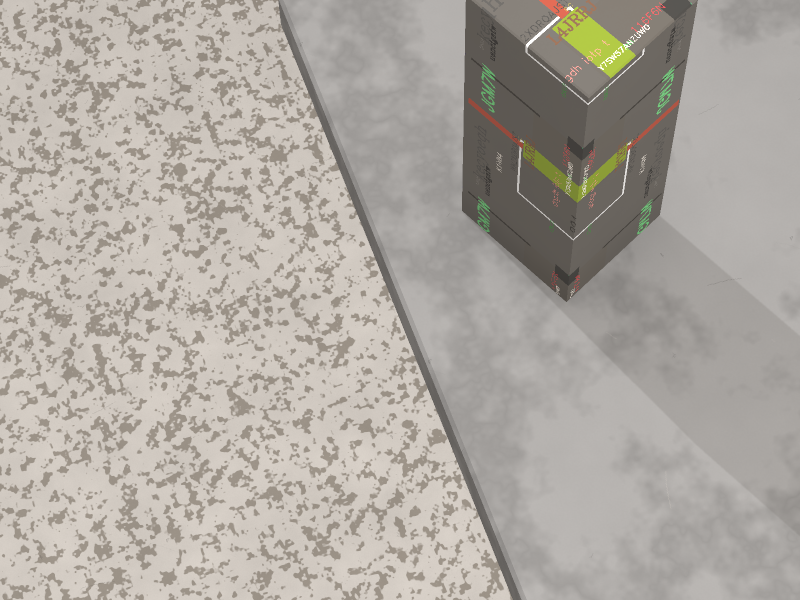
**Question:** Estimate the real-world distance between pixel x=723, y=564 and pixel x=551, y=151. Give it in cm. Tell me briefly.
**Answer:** As the crow flies, pixel x=723, y=564 to pixel x=551, y=151 is 21.4 cm.

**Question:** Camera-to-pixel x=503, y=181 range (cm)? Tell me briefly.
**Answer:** Measured from the camera, pixel x=503, y=181 is 116.1 cm away.

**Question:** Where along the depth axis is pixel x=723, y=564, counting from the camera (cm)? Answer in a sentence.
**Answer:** The estimated depth of pixel x=723, y=564 from the camera is 114.9 cm.

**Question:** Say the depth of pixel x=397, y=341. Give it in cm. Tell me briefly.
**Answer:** Pixel x=397, y=341 sits 203.8 cm from the camera.

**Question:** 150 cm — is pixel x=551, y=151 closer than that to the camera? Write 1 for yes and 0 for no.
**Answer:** 1

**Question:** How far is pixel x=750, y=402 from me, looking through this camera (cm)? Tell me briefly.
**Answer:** The scene depth at pixel x=750, y=402 is 118.4 cm.

